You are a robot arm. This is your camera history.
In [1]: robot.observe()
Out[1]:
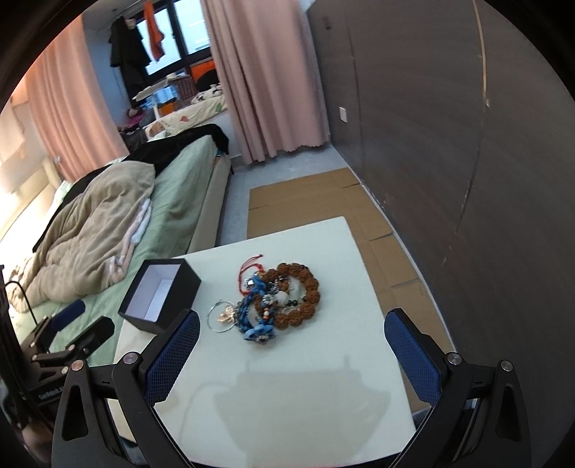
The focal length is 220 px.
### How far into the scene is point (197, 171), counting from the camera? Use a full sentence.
The distance from the camera to point (197, 171) comes out to 892 mm.

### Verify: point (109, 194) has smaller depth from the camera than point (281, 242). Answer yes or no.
no

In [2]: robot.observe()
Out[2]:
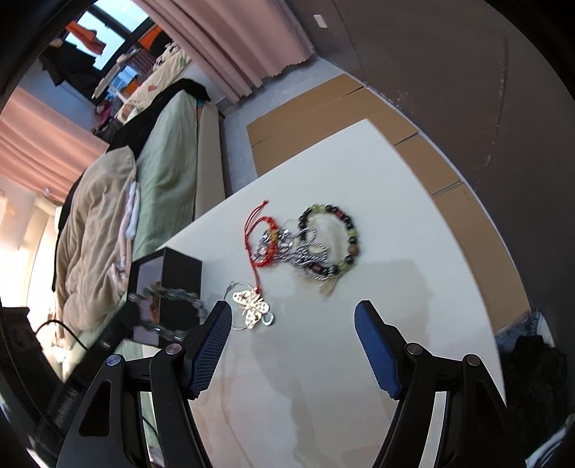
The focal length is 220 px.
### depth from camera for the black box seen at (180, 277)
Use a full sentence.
Measured from the camera, the black box seen at (180, 277) is 231 mm away.

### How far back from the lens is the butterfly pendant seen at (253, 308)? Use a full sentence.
The range from the camera to the butterfly pendant seen at (253, 308) is 212 mm.

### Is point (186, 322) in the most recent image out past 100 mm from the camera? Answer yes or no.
yes

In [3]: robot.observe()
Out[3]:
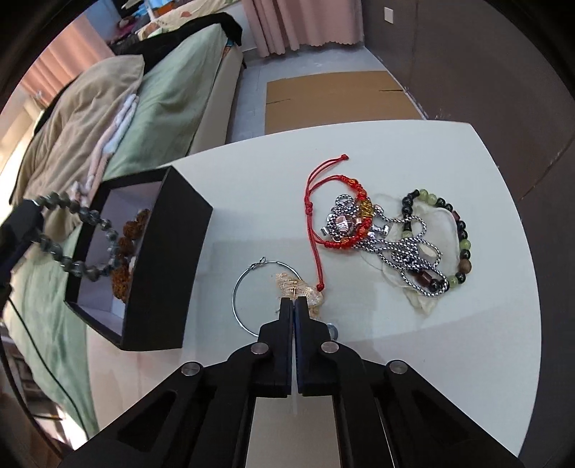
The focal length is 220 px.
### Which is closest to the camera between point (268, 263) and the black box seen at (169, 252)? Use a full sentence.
Of point (268, 263) and the black box seen at (169, 252), the lower depth value goes to the black box seen at (169, 252).

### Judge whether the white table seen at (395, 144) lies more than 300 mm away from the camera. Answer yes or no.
no

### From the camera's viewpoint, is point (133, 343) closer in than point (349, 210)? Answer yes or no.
yes

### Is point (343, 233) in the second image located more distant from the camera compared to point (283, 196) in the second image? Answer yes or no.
no

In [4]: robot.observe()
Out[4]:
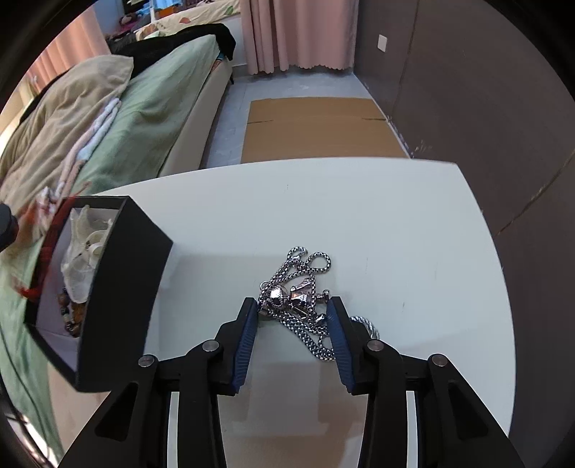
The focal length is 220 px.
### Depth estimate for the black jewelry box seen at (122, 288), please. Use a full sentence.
The camera sees the black jewelry box seen at (122, 288) at a depth of 99 mm.

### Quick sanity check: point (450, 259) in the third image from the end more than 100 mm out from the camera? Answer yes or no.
yes

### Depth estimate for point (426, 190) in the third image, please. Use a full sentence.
Relative to the camera, point (426, 190) in the third image sits at a depth of 132 mm.

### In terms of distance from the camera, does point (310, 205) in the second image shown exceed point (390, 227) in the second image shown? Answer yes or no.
yes

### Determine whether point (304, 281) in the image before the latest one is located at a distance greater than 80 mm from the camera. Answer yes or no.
yes

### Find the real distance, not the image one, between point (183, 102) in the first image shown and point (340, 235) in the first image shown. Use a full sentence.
distance from point (183, 102) in the first image shown to point (340, 235) in the first image shown is roughly 2359 mm

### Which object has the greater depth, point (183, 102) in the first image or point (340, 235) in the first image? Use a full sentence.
Comparing how far point (183, 102) in the first image and point (340, 235) in the first image are from the camera, the farther is point (183, 102) in the first image.

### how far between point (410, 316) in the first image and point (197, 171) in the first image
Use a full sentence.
Point (197, 171) in the first image lies at a distance from point (410, 316) in the first image of about 1033 mm.

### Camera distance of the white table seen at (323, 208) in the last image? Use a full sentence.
The white table seen at (323, 208) in the last image sits 154 mm from the camera.

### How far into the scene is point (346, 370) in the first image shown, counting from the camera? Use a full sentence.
The scene depth at point (346, 370) in the first image shown is 212 mm.

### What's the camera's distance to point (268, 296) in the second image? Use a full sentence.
Point (268, 296) in the second image is at a depth of 209 mm.

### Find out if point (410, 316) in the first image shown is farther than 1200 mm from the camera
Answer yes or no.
no

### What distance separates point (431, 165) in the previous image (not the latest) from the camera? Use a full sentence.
Looking through the camera, point (431, 165) in the previous image (not the latest) is about 143 mm away.

